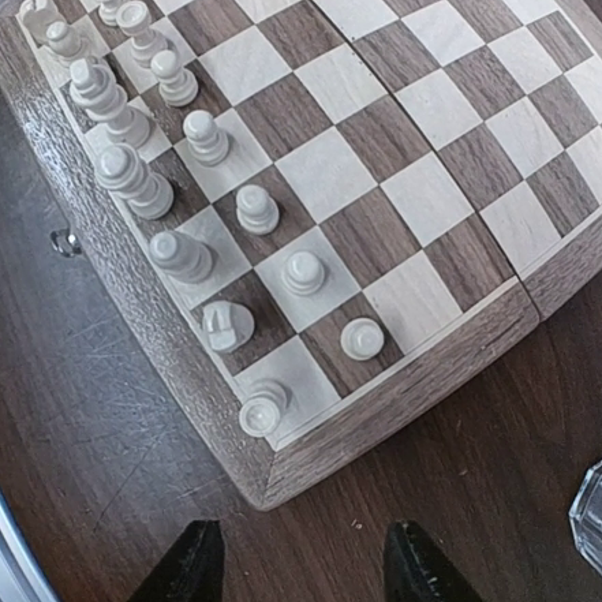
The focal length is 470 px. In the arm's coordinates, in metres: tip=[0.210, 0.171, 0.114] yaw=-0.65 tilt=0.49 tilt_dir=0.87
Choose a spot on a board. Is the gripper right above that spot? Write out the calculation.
Board: at (442, 137)
Going straight down, the gripper lands at: (297, 455)
Offset right in the image ≈ 0.062 m
Offset up in the image ≈ 0.128 m
Image right, in the arm's axes = (cos(yaw), sin(yaw)) = (cos(-0.65), sin(-0.65)) = (0.796, -0.605)
Image up, in the arm's axes = (-sin(yaw), cos(yaw)) = (0.605, 0.796)
Move = offset right * image right + offset up * image up = 0.062 * (0.796, -0.605) + 0.128 * (0.605, 0.796) = (0.127, 0.064) m
Target = tip + move = (0.210, 0.171) + (0.127, 0.064) = (0.337, 0.235) m
Length of the move = sqrt(0.127^2 + 0.064^2) = 0.142 m
Lined up (within 0.02 m)? 0.142 >= 0.02, so no
